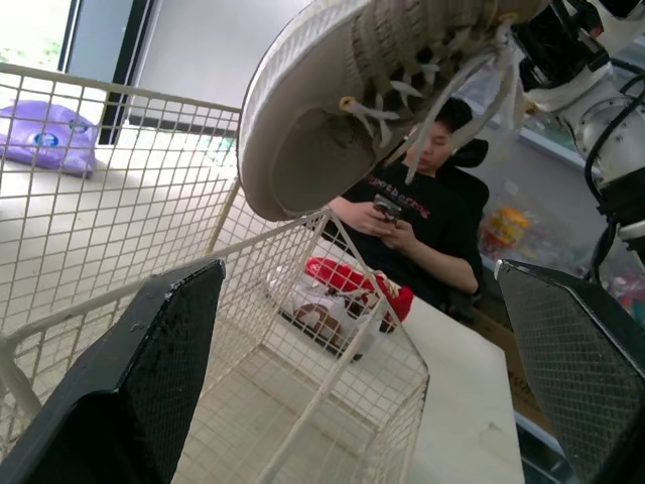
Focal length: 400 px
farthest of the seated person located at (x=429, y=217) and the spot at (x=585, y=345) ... The seated person located at (x=429, y=217).
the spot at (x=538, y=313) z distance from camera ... 0.081 metres.
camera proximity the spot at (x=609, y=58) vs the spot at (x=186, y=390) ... The spot at (x=186, y=390).
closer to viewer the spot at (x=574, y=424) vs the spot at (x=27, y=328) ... The spot at (x=574, y=424).
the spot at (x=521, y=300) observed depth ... 0.088 metres.
